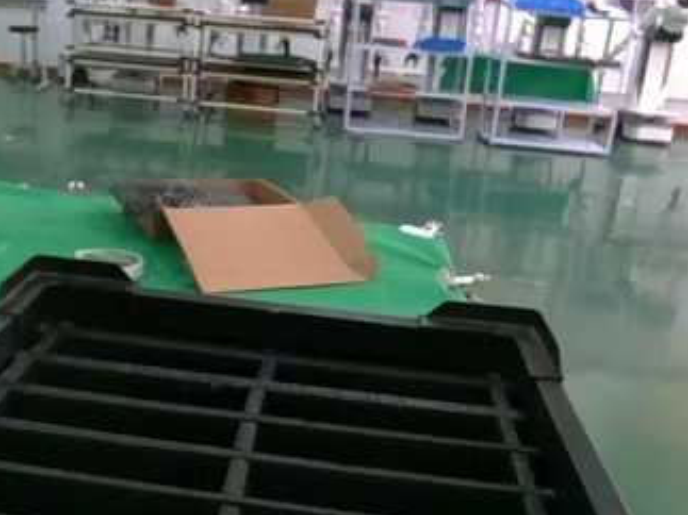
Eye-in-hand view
Need the closer of the surface at (484, 130) and the surface at (665, 203) to the camera.
The surface at (665, 203).
ok so the surface at (486, 133) and the surface at (588, 262), which one is further away from the camera in this shot
The surface at (486, 133).
Find the depth of the surface at (111, 258). In m, please.
1.10 m.
Please report the distance between the lens and the surface at (563, 188). In m, please.
5.61 m.
